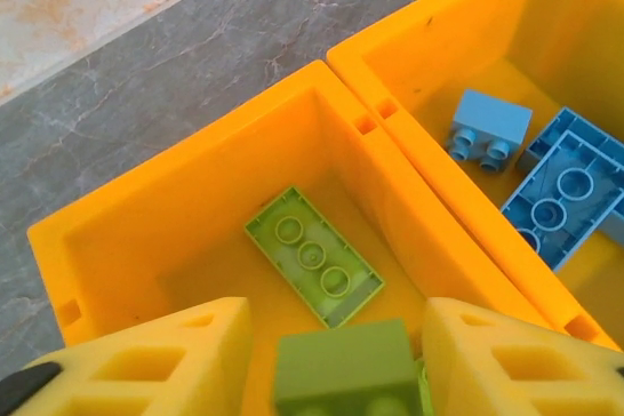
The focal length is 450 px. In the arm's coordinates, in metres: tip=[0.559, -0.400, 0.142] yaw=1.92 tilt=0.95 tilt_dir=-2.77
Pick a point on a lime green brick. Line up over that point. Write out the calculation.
Lime green brick: pixel (343, 380)
Going straight down, the gripper lands at: (337, 322)
Error right in the picture ≈ 0.001 m
Error up in the picture ≈ -0.011 m
Picture right, in the arm's axes = (cos(yaw), sin(yaw)) = (cos(1.92), sin(1.92)) = (-0.342, 0.940)
Picture up, in the arm's axes = (-sin(yaw), cos(yaw)) = (-0.940, -0.342)
Move = error right × picture right + error up × picture up = 0.001 × (-0.342, 0.940) + (-0.011) × (-0.940, -0.342) = (0.010, 0.005) m
Target = tip + move = (0.559, -0.400) + (0.010, 0.005) = (0.569, -0.395) m
Distance to move = √(0.010² + 0.005²) = 0.011 m
Lined up before the move (within 0.02 m)? 0.011 < 0.02, so yes
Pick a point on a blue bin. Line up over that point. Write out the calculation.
Blue bin: pixel (509, 25)
Going straight down, the gripper lands at: (337, 322)
Error right in the picture ≈ 0.084 m
Error up in the picture ≈ 0.149 m
Picture right, in the arm's axes = (cos(yaw), sin(yaw)) = (cos(1.92), sin(1.92)) = (-0.342, 0.940)
Picture up, in the arm's axes = (-sin(yaw), cos(yaw)) = (-0.940, -0.342)
Move = error right × picture right + error up × picture up = 0.084 × (-0.342, 0.940) + 0.149 × (-0.940, -0.342) = (-0.169, 0.028) m
Target = tip + move = (0.559, -0.400) + (-0.169, 0.028) = (0.390, -0.372) m
Distance to move = √((-0.169)² + 0.028²) = 0.171 m
Lined up before the move (within 0.02 m)? 0.171 ≥ 0.02, so no
